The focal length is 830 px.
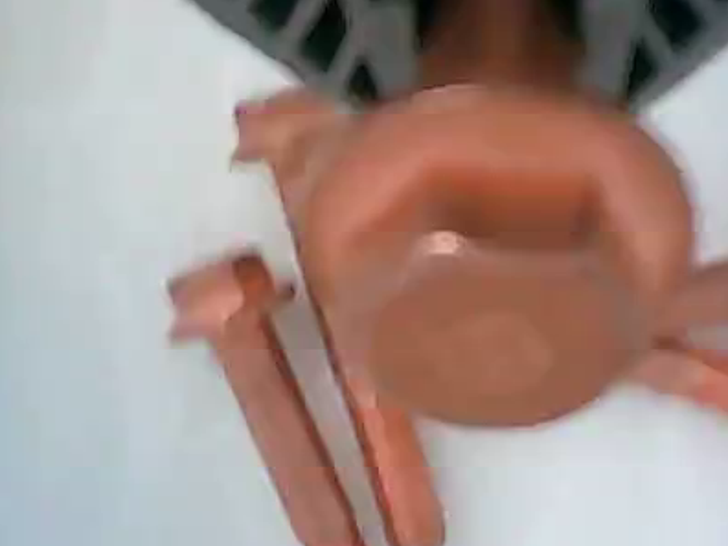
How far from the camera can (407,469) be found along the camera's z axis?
24.1 centimetres

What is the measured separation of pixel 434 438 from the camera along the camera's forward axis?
266 mm

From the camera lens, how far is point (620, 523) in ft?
0.90

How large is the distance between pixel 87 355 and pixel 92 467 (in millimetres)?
34

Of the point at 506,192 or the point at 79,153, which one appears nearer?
the point at 506,192

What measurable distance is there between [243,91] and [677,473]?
18.3cm

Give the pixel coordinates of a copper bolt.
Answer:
(491, 243)

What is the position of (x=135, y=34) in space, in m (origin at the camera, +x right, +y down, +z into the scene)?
(-0.071, -0.075, 0.256)

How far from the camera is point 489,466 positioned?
0.27 m

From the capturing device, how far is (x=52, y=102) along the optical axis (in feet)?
0.82

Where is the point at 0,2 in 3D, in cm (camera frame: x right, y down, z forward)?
(-11.2, -8.4, 24.8)

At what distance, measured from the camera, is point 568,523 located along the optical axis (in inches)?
10.71

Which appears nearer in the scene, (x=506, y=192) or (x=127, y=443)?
(x=506, y=192)

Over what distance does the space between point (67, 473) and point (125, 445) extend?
0.02m

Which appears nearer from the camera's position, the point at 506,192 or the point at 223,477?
the point at 506,192

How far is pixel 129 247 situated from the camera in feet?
0.83

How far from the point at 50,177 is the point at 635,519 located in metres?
0.21

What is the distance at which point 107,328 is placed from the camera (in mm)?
251
